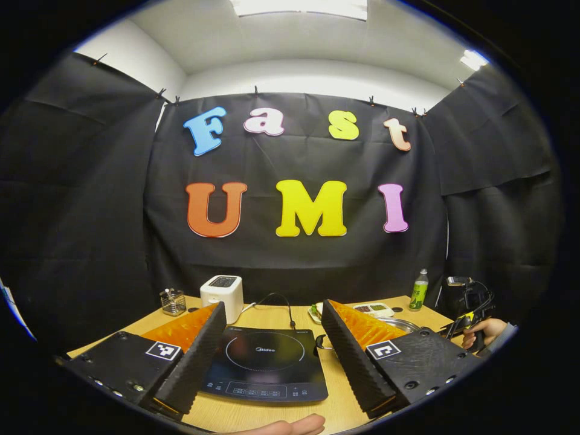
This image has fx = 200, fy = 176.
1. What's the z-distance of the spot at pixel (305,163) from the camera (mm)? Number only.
915
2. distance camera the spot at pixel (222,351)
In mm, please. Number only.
342
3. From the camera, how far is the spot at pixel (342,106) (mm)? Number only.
966
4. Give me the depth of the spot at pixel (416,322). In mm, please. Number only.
479
